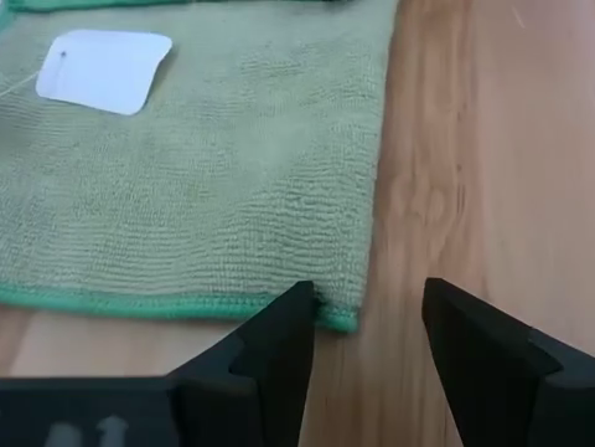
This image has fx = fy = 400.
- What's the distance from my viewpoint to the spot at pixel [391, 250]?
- 0.116 m
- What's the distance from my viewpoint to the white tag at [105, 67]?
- 0.161 m
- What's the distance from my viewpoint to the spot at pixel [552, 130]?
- 0.121 m
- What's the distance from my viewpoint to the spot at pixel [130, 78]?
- 0.157 m
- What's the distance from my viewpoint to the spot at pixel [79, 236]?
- 0.131 m
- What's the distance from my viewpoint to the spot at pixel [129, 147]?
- 0.144 m
